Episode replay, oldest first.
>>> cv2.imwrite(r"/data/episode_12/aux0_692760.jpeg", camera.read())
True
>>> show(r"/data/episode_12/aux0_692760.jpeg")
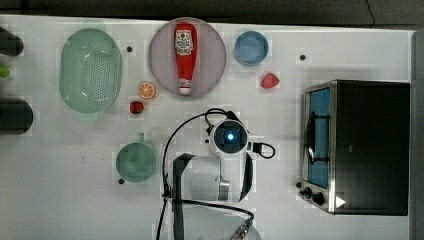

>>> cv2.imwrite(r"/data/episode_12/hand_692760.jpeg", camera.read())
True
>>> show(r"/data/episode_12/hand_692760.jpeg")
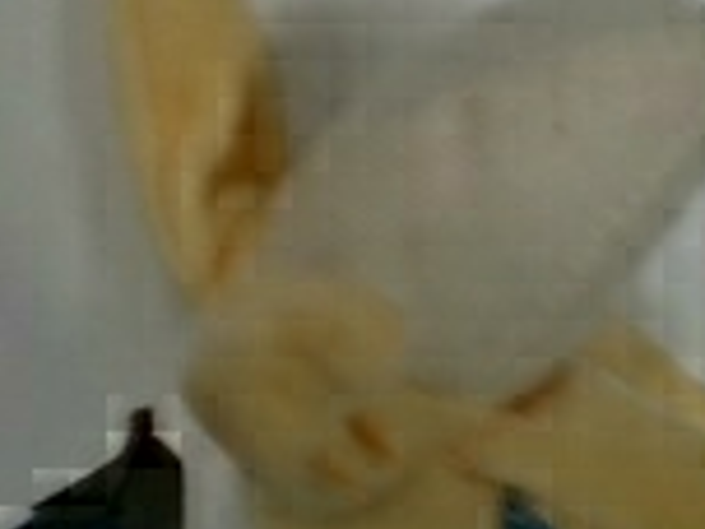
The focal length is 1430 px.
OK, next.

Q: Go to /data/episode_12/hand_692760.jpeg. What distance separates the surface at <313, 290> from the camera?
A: Roughly 0.166 m from the viewpoint.
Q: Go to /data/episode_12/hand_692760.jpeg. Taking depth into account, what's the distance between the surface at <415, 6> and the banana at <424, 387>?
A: Roughly 0.046 m in a straight line.
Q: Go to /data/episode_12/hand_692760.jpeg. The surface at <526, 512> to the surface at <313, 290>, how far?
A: About 0.037 m apart.
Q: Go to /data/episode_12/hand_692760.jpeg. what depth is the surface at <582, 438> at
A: Approximately 0.169 m.
